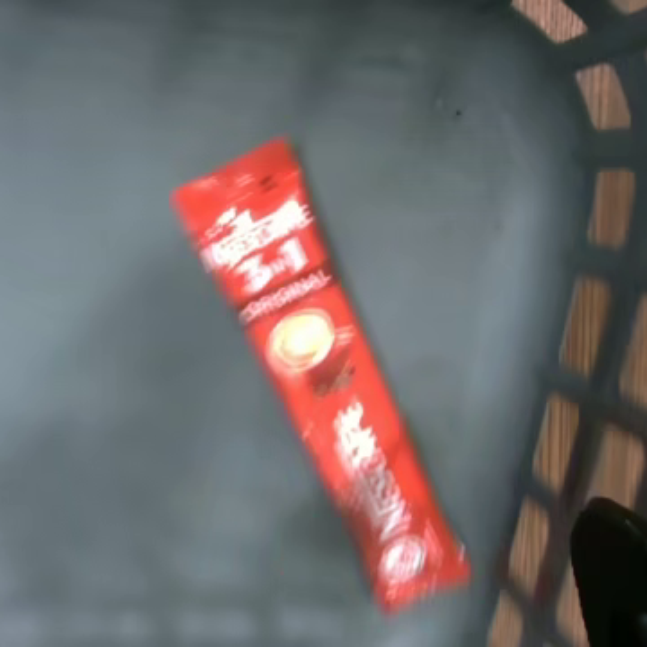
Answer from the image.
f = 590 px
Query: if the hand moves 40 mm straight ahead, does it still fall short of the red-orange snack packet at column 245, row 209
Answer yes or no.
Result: yes
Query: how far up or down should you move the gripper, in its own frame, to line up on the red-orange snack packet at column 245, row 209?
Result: 31 mm up
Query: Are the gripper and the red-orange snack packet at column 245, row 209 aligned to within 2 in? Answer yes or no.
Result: yes
